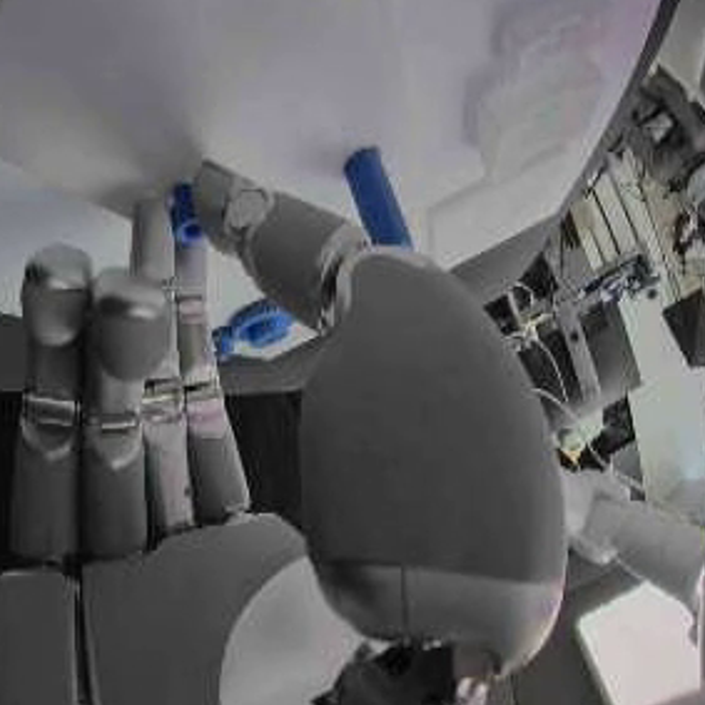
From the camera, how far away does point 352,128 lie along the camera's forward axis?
0.414 feet

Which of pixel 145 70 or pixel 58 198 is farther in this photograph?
pixel 58 198

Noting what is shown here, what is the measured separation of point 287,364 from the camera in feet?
1.80

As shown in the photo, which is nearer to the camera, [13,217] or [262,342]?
[13,217]

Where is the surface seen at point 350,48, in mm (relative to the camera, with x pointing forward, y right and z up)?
(93, 4, 79)

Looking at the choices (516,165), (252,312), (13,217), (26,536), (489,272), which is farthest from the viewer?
(489,272)

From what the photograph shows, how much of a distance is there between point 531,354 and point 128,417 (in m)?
1.52

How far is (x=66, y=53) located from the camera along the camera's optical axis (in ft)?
0.15

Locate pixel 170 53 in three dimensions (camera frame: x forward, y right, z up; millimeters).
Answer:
(64, -44, 64)

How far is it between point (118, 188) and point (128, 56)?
0.04 metres

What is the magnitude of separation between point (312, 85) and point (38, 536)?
134 millimetres

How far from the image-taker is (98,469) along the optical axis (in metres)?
0.06

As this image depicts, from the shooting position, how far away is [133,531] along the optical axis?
67 mm

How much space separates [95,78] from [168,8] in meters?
0.03

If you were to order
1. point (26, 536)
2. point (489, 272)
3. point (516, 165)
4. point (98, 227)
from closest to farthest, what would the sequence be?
point (26, 536) → point (98, 227) → point (516, 165) → point (489, 272)

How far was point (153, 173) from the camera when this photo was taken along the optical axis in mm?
93

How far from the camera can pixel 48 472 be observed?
55mm

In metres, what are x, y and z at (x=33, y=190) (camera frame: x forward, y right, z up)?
(0.075, -0.111, 0.047)

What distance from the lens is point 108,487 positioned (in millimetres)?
65

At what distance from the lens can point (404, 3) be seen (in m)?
0.09

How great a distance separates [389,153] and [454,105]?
37 millimetres
